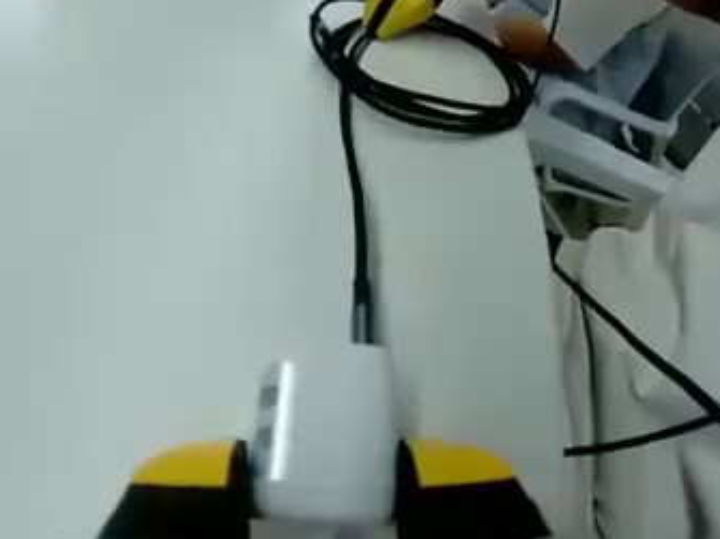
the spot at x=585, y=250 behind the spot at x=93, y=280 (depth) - 21.2 centimeters
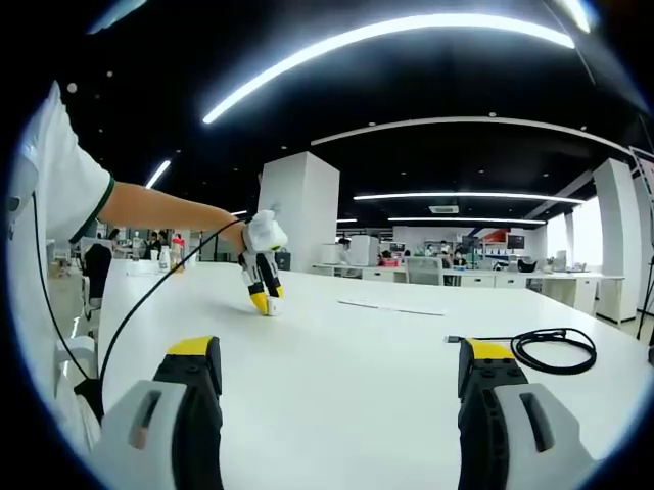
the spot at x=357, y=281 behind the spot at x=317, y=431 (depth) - 103.5 centimeters
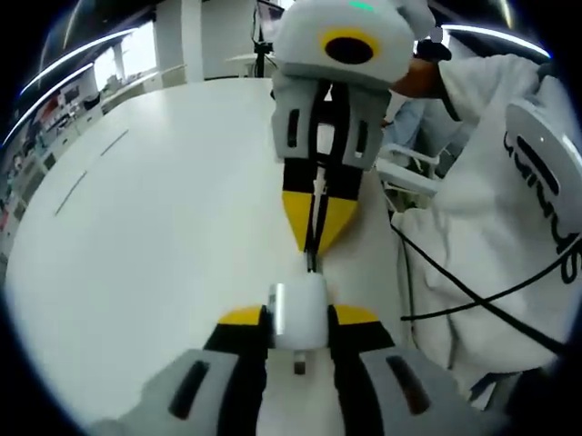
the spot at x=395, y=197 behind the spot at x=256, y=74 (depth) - 33.9 centimeters
